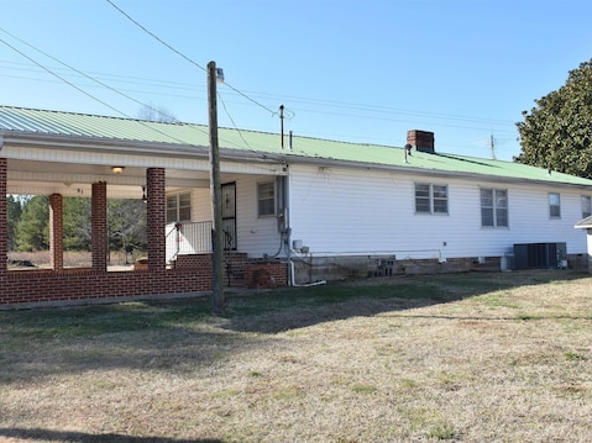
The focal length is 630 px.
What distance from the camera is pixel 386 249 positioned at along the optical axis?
56.7ft

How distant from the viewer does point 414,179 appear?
18114mm

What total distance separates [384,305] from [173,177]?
26.8 feet

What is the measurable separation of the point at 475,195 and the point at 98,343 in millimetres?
14713

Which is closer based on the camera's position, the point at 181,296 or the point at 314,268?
the point at 181,296

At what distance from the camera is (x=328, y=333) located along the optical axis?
835 centimetres

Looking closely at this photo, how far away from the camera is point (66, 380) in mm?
5923

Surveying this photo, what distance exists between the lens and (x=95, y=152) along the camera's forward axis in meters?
11.8

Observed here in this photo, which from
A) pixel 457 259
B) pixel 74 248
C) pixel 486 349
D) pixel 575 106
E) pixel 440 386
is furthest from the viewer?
pixel 74 248

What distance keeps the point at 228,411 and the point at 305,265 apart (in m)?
10.6

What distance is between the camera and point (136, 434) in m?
4.35

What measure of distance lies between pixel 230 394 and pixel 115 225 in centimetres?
3674

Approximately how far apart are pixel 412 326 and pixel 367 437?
4787 millimetres

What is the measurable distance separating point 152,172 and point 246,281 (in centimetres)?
385

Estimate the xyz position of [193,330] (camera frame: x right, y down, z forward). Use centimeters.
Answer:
(-143, 152, 869)

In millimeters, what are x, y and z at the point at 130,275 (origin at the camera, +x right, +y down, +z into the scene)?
(-3233, 1062, 12123)

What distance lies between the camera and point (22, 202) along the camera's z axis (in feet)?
180

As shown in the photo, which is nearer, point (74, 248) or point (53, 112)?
point (53, 112)

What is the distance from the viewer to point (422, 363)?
6467 mm

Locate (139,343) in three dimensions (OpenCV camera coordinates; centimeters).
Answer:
(-195, 152, 773)

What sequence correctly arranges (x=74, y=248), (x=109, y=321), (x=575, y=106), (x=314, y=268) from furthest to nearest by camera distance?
1. (x=74, y=248)
2. (x=575, y=106)
3. (x=314, y=268)
4. (x=109, y=321)

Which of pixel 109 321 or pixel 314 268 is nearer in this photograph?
pixel 109 321

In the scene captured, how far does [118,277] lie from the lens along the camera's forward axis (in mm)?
12044
